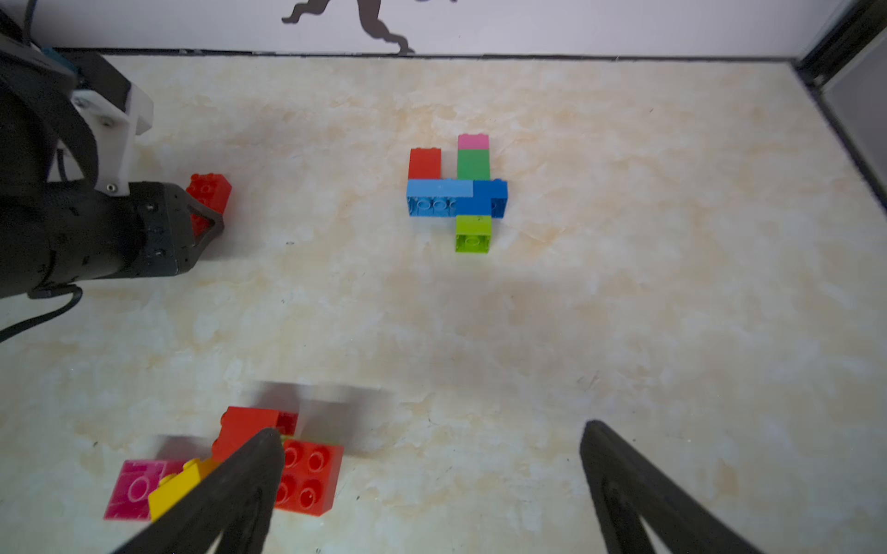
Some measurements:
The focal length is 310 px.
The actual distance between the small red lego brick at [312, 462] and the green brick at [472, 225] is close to 20.0 centimetres.
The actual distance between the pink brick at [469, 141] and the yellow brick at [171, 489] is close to 35.3 centimetres.
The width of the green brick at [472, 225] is 3.0 centimetres.
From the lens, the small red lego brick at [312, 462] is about 18.1 centimetres away.
